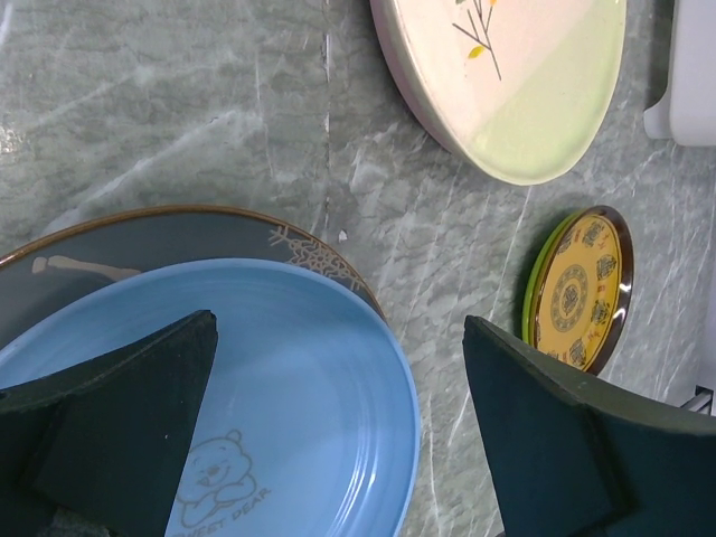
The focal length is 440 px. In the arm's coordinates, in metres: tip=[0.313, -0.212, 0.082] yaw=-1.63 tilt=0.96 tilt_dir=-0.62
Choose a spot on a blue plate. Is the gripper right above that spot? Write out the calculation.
Blue plate: at (307, 441)
Going straight down, the gripper lands at: (280, 303)
Gap right in the picture ≈ 0.019 m
Gap up in the picture ≈ -0.073 m
Picture right, in the arm's axes = (cos(yaw), sin(yaw)) = (cos(-1.63), sin(-1.63)) = (-0.059, -0.998)
Picture up, in the arm's axes = (-sin(yaw), cos(yaw)) = (0.998, -0.059)
Move = gap right * picture right + gap up * picture up = 0.019 * (-0.059, -0.998) + (-0.073) * (0.998, -0.059) = (-0.074, -0.015) m
Goal = tip + move = (0.313, -0.212) + (-0.074, -0.015) = (0.239, -0.227) m
Length of the move = sqrt((-0.074)^2 + (-0.015)^2) = 0.076 m
Lined up (within 0.02 m)? 0.076 >= 0.02, so no
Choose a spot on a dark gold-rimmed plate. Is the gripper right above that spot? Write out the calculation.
Dark gold-rimmed plate: at (78, 260)
Going straight down, the gripper lands at: (280, 303)
Gap right in the picture ≈ -0.070 m
Gap up in the picture ≈ 0.021 m
Picture right, in the arm's axes = (cos(yaw), sin(yaw)) = (cos(-1.63), sin(-1.63)) = (-0.059, -0.998)
Picture up, in the arm's axes = (-sin(yaw), cos(yaw)) = (0.998, -0.059)
Move = gap right * picture right + gap up * picture up = -0.070 * (-0.059, -0.998) + 0.021 * (0.998, -0.059) = (0.025, 0.069) m
Goal = tip + move = (0.313, -0.212) + (0.025, 0.069) = (0.338, -0.143) m
Length of the move = sqrt(0.025^2 + 0.069^2) = 0.073 m
Lined up (within 0.02 m)? 0.073 >= 0.02, so no
